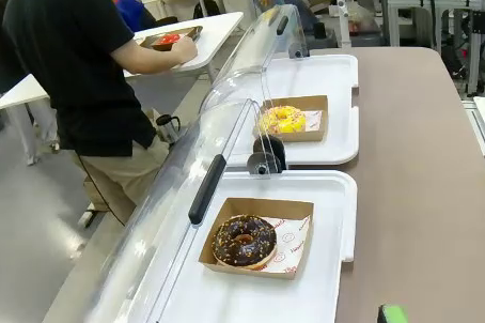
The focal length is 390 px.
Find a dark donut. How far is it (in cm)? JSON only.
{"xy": [245, 242], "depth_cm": 54.9}
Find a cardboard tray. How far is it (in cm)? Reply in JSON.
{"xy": [285, 210], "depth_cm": 58.6}
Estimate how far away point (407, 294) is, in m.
0.463
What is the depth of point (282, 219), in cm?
58.8
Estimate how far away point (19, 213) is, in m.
2.406
